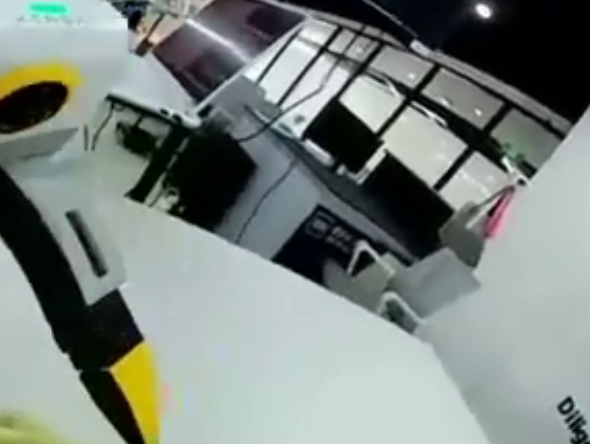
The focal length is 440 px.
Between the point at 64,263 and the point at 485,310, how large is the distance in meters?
2.845

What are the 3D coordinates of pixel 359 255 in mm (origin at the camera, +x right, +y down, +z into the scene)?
(366, 174, 2445)

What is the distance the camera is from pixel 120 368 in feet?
0.455

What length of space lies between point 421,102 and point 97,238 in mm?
4735

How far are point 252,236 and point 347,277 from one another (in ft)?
1.920

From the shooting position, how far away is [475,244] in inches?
100.37

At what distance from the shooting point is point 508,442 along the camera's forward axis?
218.2cm

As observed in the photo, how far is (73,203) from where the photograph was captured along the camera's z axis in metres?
0.140

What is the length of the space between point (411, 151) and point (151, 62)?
380.2 cm

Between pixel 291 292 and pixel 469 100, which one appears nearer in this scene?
pixel 291 292

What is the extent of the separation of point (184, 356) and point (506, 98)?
13.678 ft

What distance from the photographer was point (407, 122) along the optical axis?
4.472 m

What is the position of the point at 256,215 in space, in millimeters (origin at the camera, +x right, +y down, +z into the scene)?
(-217, -35, 2526)

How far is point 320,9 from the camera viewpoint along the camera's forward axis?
601.3 cm

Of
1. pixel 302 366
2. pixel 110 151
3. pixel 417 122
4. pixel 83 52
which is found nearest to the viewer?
pixel 83 52

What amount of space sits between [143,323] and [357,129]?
9.503ft

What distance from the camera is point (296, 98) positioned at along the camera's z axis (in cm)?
576.3

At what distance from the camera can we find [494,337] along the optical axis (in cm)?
251.3

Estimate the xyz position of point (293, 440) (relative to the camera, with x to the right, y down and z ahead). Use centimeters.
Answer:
(0.6, 21.3, 39.4)

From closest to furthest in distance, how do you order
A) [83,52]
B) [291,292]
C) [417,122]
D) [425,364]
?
[83,52]
[291,292]
[425,364]
[417,122]

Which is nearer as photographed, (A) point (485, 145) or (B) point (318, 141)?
(B) point (318, 141)

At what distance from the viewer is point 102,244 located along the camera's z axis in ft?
0.481

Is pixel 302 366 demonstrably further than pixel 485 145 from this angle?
No
